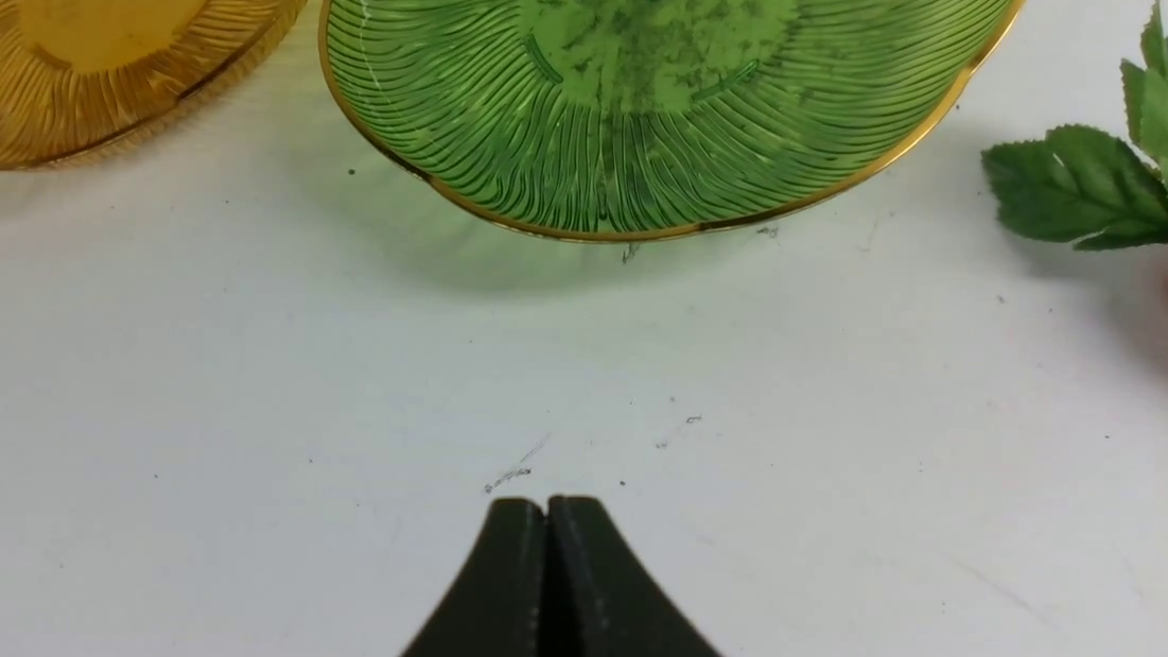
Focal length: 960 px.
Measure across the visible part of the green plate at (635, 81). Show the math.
True span ~ 21.1 cm
Opposite edges: (328, 80), (966, 80)
Span in pixels = 966 - 328 = 638 px
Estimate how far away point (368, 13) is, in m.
0.369
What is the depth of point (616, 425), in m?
0.316
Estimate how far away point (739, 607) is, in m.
0.288
